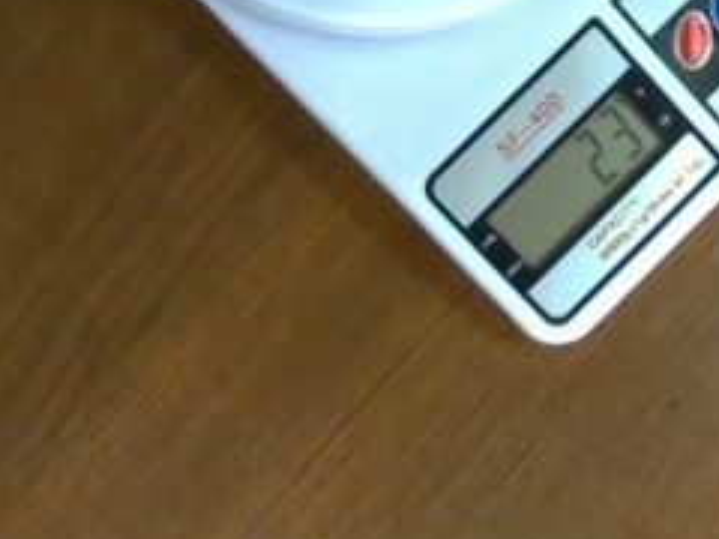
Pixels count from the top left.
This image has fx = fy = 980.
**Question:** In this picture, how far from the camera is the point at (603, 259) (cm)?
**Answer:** 26.8 cm.

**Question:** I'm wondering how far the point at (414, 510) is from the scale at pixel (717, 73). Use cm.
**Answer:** 15.3 cm.

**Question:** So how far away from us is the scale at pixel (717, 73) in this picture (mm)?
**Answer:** 266 mm.

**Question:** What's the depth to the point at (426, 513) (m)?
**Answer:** 0.285 m.

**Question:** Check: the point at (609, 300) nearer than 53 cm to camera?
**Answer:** Yes.

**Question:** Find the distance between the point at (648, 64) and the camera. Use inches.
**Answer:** 10.4 in.

